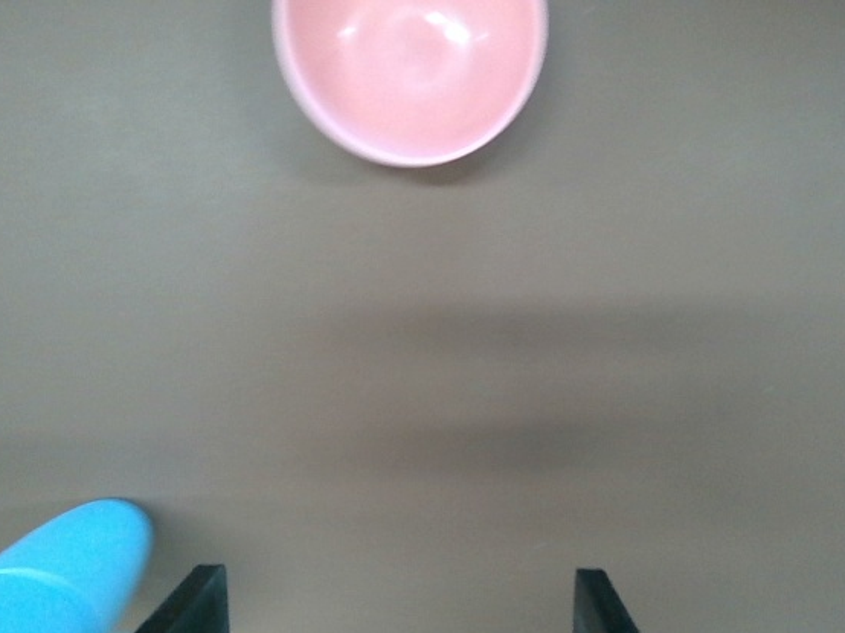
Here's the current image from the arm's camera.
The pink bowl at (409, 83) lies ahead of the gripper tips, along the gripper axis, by 20.8 centimeters.
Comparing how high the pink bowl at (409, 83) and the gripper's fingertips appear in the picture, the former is higher.
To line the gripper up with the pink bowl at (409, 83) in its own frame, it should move 0.9 centimeters left and 20.5 centimeters up.
